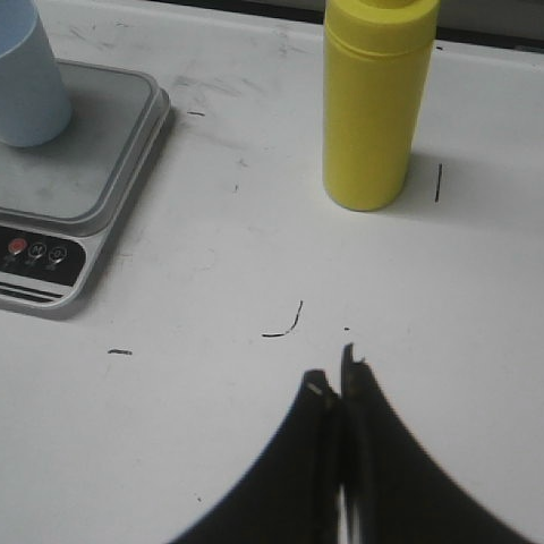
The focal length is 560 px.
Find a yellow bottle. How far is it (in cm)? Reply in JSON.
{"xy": [379, 40], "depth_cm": 28.9}
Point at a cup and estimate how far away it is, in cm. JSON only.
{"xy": [18, 95], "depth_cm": 35.0}
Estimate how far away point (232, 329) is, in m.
0.371
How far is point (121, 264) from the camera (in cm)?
39.2
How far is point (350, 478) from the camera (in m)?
0.093
